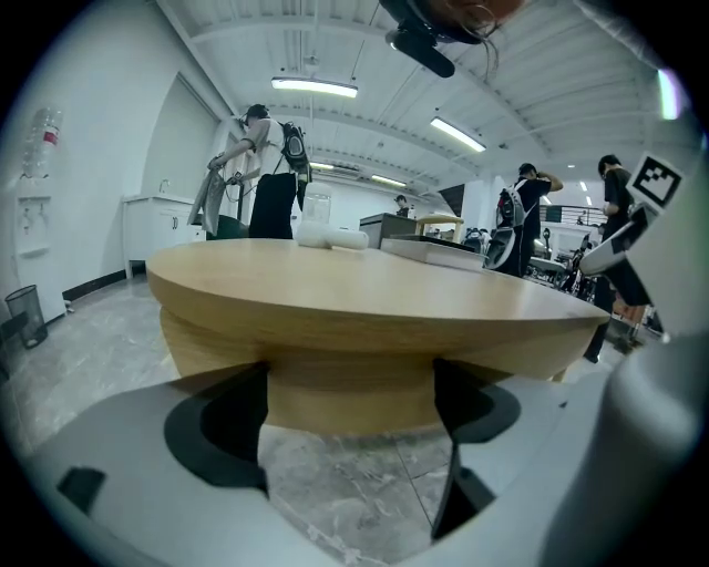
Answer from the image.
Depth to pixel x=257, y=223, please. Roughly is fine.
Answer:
1106 mm.
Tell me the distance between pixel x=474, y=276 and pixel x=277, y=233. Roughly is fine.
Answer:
1265 mm.
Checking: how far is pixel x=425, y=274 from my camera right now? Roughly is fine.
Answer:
167 mm.
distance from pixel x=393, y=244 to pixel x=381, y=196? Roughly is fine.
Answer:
5552 mm.
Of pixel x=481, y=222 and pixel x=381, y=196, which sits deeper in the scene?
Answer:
Pixel x=381, y=196.
